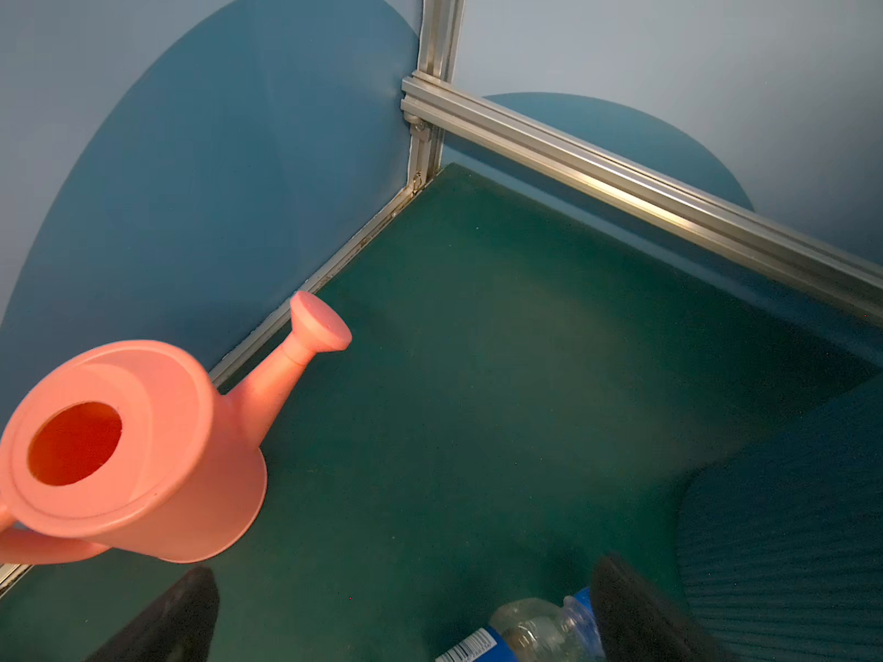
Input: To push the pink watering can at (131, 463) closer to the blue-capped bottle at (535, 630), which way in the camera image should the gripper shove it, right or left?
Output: right
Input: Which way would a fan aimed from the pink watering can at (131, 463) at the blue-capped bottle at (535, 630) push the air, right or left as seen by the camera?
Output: right
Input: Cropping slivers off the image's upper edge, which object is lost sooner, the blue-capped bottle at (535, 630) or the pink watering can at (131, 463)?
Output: the pink watering can
